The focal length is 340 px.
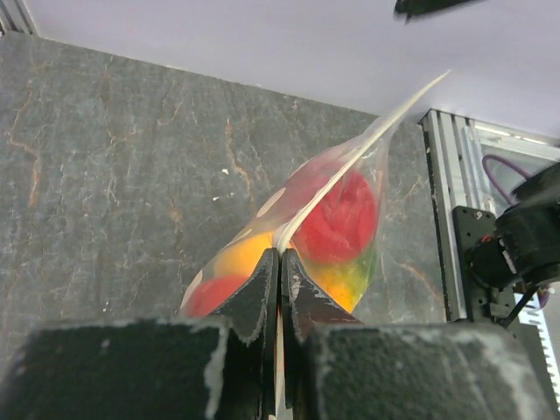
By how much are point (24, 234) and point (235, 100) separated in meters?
0.345

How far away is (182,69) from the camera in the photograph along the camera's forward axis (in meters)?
0.581

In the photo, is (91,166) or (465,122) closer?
(91,166)

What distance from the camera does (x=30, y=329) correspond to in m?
0.344

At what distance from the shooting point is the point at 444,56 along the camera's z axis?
1.758 feet

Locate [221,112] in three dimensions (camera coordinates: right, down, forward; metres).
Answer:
(-0.100, -0.153, 0.538)

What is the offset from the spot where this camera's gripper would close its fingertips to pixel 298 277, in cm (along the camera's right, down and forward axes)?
(0.6, 0.2, -4.4)

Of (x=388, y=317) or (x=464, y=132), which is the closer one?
(x=388, y=317)

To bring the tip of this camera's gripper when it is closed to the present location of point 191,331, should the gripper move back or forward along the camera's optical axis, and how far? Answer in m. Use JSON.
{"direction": "back", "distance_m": 0.115}

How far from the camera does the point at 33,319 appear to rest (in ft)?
1.143

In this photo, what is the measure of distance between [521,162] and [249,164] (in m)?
0.512

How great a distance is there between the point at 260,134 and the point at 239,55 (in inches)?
5.85

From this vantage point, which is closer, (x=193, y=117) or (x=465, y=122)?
(x=193, y=117)

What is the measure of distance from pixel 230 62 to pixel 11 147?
341mm

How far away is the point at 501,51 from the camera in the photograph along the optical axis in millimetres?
525

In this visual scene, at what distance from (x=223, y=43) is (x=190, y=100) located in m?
0.110

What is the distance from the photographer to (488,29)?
49.5 centimetres

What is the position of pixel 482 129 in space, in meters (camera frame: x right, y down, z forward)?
(0.374, -0.153, 0.643)

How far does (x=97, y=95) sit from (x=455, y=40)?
1.792ft

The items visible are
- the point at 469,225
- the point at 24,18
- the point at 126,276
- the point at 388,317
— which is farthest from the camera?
the point at 24,18

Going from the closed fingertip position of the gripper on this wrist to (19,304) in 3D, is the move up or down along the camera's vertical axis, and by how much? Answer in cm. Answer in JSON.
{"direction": "down", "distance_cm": 8.1}

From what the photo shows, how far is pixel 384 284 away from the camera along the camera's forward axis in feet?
1.467

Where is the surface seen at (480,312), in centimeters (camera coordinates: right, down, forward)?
(25.6, 13.5, 44.3)

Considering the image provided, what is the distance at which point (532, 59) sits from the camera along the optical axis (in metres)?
0.533

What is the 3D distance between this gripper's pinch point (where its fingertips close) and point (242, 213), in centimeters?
31.3

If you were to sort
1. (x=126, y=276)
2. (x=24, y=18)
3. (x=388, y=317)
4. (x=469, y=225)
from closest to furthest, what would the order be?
(x=126, y=276), (x=388, y=317), (x=469, y=225), (x=24, y=18)

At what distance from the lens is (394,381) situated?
0.031 meters
